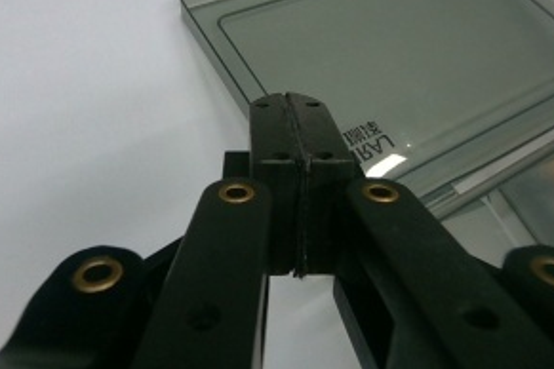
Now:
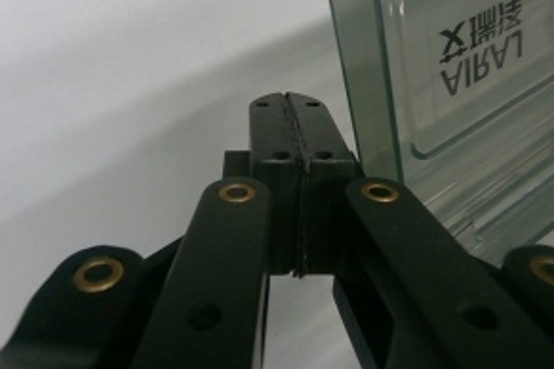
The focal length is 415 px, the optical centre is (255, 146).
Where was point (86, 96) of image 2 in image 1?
[143, 131]
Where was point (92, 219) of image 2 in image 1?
[142, 216]
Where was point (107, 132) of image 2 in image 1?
[156, 156]
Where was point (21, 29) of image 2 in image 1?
[102, 83]
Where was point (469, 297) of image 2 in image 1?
on the gripper
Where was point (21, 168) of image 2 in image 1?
[97, 178]
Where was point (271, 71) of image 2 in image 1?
hidden
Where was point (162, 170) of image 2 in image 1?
[193, 185]
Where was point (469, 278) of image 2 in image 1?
on the gripper
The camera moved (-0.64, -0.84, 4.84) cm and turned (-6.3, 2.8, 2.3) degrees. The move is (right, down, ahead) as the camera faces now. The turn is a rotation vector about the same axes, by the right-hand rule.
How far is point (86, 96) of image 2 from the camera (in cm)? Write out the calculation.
Match in image 1: (143, 131)
Lens distortion: small
Corrected for the turn = (143, 131) rotated by (6.3, -2.8, -2.3) degrees = (118, 89)
Disparity in x = 118 - 86 = 32 px
Pixels from centre = 118 - 255 = -137 px
Depth = (focal length * move right - pixels from centre * move ahead) / disparity = (415 * (-0.64) - (-137) * 4.84) / 32 = (-265.6 - (-663.08)) / 32 = 397.48 / 32 = 12.4 cm
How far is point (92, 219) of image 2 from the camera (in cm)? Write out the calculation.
Match in image 1: (142, 216)
Lens distortion: small
Corrected for the turn = (142, 216) rotated by (6.3, -2.8, -2.3) degrees = (124, 175)
Disparity in y = 175 - 219 = -44 px
Pixels from centre = 175 - 146 = 29 px
Depth = (focal length * move down - pixels from centre * move ahead) / disparity = (415 * (-0.84) - 29 * 4.84) / (-44) = (-348.6 - 140.36) / (-44) = -488.96 / (-44) = 11.1 cm
